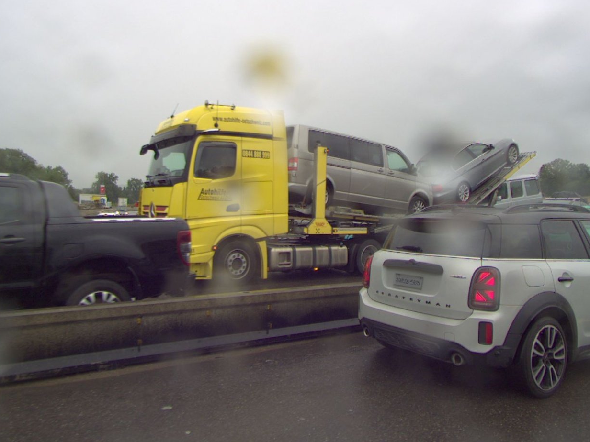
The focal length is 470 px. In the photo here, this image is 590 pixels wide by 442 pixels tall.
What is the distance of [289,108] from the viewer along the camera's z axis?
32.8 ft

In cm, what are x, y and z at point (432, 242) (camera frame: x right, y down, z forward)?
(105, 16, 369)

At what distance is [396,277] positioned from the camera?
12.5ft

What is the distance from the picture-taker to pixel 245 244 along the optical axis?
9602mm

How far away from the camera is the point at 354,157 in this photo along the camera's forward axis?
11005 millimetres

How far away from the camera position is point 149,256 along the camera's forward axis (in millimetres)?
5586

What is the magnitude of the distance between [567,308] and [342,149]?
23.6 ft

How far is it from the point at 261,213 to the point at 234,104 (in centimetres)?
221

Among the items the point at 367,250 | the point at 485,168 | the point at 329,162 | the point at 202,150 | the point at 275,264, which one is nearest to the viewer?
the point at 367,250

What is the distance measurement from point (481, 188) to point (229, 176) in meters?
8.93

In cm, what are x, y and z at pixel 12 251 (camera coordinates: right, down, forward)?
(-283, 29, 456)

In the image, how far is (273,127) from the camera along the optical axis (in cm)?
991

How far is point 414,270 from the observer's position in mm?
3712

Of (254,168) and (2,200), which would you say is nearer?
(2,200)

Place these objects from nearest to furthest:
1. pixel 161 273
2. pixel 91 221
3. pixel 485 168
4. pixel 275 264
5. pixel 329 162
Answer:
1. pixel 91 221
2. pixel 161 273
3. pixel 275 264
4. pixel 329 162
5. pixel 485 168

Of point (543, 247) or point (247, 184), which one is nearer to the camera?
point (543, 247)

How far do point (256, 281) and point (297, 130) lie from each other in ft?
10.7

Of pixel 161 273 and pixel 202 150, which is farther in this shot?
pixel 202 150

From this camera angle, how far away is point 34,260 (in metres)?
4.50

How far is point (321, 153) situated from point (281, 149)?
4.23ft

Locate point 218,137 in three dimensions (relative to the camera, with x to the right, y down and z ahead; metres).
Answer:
(-1.54, -1.62, 9.37)

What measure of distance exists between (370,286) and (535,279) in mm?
1437

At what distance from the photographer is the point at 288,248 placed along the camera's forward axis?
1036 centimetres
